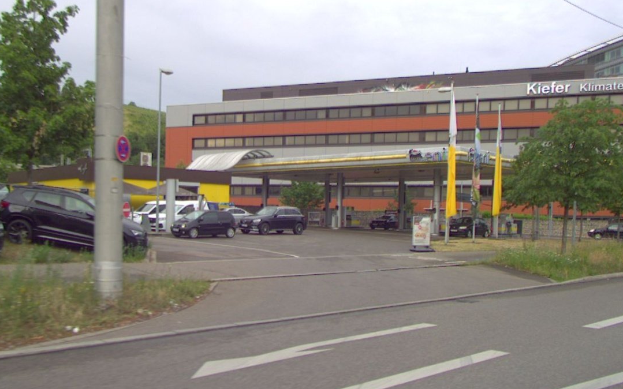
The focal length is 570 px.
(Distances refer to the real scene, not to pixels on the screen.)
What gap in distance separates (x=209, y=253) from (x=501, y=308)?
398 inches

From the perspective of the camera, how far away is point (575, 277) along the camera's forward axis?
18.2m

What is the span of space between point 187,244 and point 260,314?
13.9 metres

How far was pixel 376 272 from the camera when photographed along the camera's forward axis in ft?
52.1

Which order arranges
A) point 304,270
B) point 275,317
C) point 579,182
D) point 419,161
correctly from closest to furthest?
1. point 275,317
2. point 304,270
3. point 579,182
4. point 419,161

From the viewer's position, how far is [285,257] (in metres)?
18.3

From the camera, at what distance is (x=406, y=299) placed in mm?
11936

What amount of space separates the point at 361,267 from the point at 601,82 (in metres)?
77.1

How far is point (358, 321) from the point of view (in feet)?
30.6

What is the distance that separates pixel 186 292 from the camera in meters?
10.1

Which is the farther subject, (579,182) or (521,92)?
(521,92)

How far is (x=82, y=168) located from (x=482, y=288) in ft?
99.2

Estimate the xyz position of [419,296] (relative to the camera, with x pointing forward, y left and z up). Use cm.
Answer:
(1264, -226, -210)

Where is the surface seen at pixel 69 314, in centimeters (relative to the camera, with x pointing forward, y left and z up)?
(763, 340, -163)

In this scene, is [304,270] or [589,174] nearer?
[304,270]

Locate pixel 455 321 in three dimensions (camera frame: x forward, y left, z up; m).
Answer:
(9.61, -2.28, -1.98)

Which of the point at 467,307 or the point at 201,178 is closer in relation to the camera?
the point at 467,307

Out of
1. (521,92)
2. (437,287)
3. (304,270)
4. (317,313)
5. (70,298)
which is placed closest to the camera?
(70,298)

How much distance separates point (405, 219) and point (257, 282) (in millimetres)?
45185

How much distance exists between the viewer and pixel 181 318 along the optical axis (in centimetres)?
842

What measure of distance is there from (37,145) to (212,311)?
10.7 metres

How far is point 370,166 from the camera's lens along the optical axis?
1866 inches

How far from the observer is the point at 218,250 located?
66.0 feet
